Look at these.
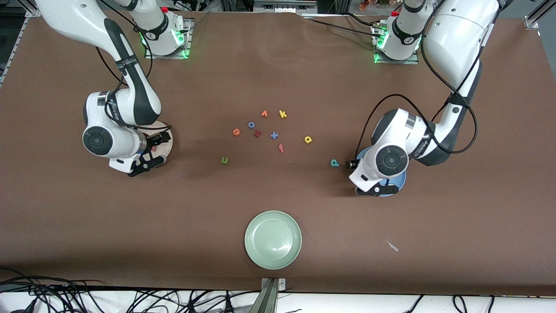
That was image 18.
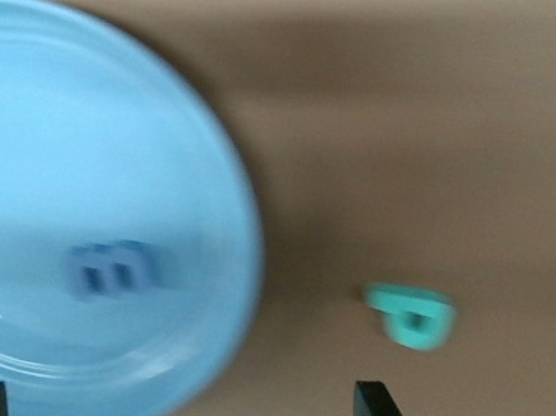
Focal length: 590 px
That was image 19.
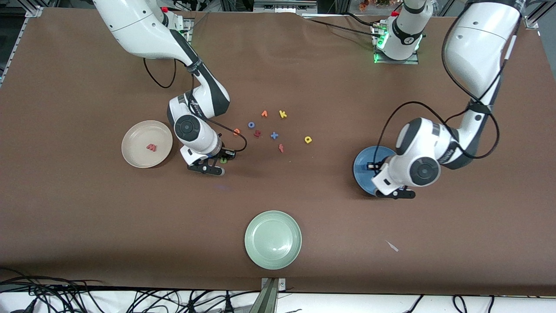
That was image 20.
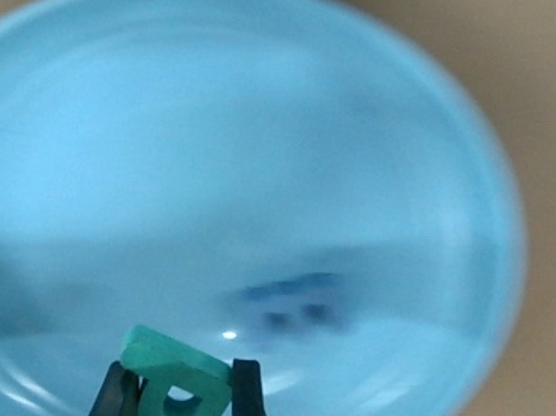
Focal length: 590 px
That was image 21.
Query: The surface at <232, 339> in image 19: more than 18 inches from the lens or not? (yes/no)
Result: no
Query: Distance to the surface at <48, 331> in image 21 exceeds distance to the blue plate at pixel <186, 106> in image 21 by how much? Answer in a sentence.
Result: The gap is 1.3 inches.
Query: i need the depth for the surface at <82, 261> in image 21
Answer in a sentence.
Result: That's 7.7 inches.
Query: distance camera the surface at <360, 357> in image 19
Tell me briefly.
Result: 10.8 inches from the camera.
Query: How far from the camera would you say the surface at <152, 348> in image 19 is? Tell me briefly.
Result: Maybe 10.3 inches.
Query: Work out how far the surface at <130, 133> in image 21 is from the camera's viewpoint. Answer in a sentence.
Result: Its depth is about 7.0 inches.
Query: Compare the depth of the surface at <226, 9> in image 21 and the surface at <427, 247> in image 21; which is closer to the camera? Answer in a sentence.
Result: It's the surface at <226, 9> in image 21.
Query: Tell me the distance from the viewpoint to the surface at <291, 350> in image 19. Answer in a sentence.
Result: Its depth is about 10.8 inches.
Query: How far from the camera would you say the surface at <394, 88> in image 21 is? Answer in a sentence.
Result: The camera is 6.4 inches from the surface at <394, 88> in image 21.
